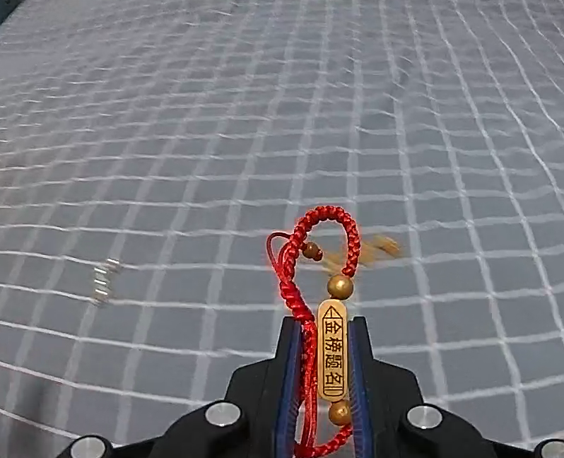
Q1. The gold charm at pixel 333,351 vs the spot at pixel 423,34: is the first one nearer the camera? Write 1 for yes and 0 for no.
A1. 1

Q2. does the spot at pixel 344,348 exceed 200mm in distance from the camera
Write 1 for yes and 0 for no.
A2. 0

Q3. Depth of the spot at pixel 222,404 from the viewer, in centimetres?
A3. 8.2cm

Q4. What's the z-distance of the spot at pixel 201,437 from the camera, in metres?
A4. 0.073m

